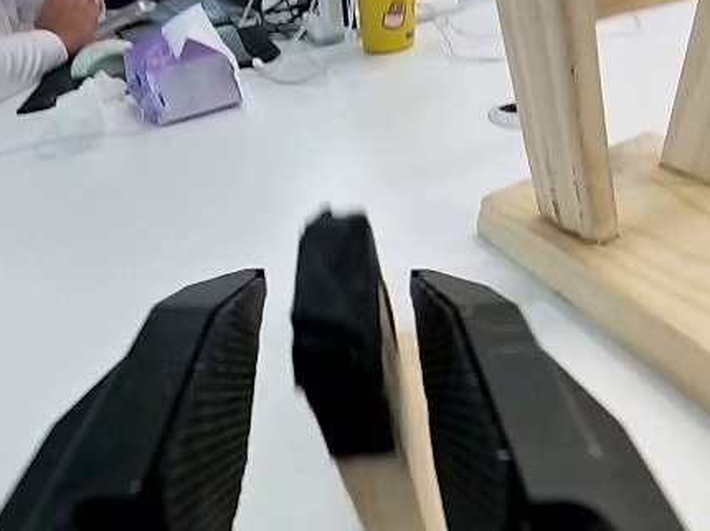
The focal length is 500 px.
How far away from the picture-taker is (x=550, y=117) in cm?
21.9

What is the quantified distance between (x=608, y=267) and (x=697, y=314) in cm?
3.9

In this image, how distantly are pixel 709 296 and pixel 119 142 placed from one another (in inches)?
19.68

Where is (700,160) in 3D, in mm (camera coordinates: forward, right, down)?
(279, 187, -57)

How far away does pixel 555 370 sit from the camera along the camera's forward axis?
66 millimetres

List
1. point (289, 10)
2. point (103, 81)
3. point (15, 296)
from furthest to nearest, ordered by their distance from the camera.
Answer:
point (289, 10), point (103, 81), point (15, 296)

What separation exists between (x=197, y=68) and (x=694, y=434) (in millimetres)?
510

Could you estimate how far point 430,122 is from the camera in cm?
44.4

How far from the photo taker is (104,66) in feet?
2.222

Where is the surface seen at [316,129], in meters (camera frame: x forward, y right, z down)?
(0.465, -0.037, -0.129)

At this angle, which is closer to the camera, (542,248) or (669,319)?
(669,319)

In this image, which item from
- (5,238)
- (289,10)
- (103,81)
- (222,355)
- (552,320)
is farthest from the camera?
(289,10)

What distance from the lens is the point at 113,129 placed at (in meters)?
0.526

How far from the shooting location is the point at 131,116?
1.793ft

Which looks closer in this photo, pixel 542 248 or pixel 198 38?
pixel 542 248

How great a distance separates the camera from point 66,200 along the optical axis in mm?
407

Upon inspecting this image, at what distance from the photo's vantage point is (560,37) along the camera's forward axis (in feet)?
0.639

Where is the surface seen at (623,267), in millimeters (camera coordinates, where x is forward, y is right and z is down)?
(232, 121, 1)

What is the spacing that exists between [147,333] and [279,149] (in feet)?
1.281

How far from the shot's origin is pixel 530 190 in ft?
0.956

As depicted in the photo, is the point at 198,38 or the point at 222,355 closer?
the point at 222,355

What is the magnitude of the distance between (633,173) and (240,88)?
401mm

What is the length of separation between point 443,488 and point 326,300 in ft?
0.114
